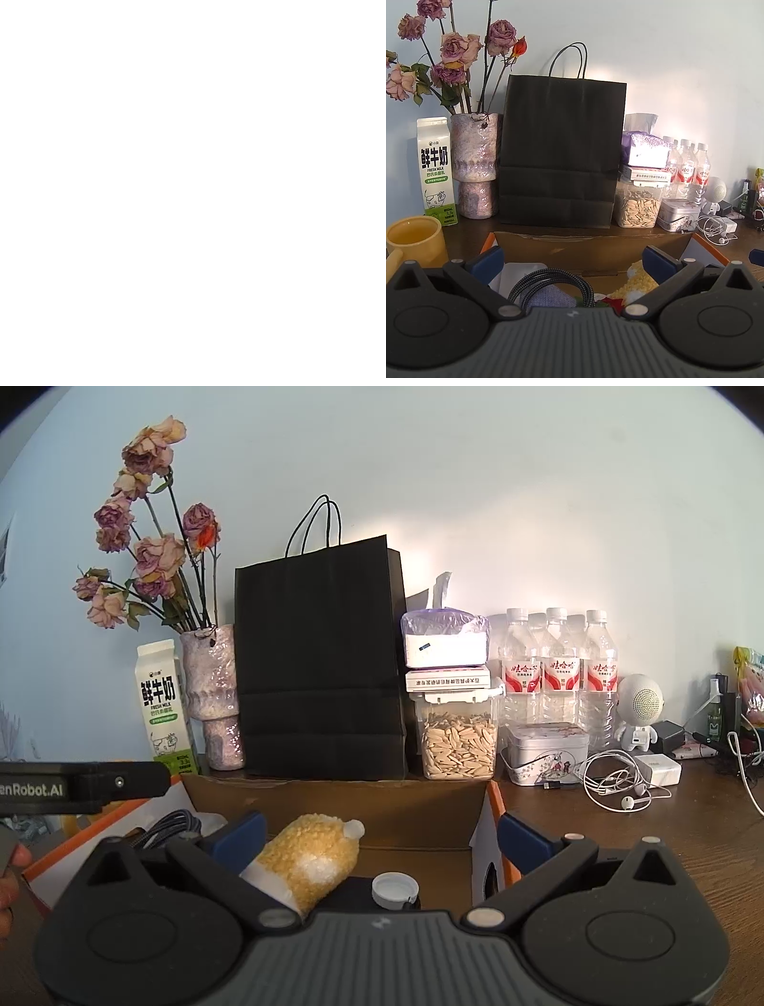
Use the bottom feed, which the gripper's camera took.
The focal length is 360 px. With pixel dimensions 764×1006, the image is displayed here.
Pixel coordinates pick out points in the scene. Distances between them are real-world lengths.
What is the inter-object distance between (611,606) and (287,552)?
0.542m

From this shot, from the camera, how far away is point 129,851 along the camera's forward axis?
6.7 cm

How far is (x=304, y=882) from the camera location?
0.200 meters

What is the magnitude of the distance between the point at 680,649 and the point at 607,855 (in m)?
0.601

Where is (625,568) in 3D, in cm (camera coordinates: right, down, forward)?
(39.0, -26.3, 43.0)

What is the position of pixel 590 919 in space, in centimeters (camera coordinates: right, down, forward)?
(3.7, 3.4, 4.9)

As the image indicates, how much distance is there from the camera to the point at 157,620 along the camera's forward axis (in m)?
0.648

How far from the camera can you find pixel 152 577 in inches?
15.52

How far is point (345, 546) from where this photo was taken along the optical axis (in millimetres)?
426

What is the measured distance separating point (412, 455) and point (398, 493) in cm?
7.7

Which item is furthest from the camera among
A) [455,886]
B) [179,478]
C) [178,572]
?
[179,478]

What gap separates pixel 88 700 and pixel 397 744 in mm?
954

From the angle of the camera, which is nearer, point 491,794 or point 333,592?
point 491,794

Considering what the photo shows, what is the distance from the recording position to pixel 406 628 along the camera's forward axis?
407 mm

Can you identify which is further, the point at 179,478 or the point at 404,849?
the point at 179,478

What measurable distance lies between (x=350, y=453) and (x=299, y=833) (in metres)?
0.596

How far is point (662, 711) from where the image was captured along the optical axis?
474 mm

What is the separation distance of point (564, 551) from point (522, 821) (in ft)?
1.684

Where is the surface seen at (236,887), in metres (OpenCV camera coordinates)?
(-0.030, 0.032, 0.063)

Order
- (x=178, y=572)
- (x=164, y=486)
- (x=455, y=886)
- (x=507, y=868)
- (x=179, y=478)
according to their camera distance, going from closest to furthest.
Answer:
(x=507, y=868)
(x=455, y=886)
(x=164, y=486)
(x=178, y=572)
(x=179, y=478)

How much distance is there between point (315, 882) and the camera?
0.203 meters

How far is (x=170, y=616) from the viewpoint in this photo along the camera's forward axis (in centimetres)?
49.9

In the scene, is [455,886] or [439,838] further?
[439,838]
